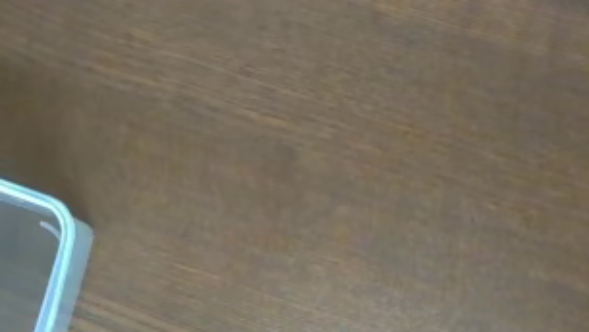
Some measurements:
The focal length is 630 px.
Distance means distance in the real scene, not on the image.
the point at [431, 147] to the point at [151, 236] straight line: 19.6 cm
the point at [350, 331] to the point at [159, 275] straight line: 13.1 cm
the point at [433, 286] to the point at [29, 78] straight line: 30.5 cm
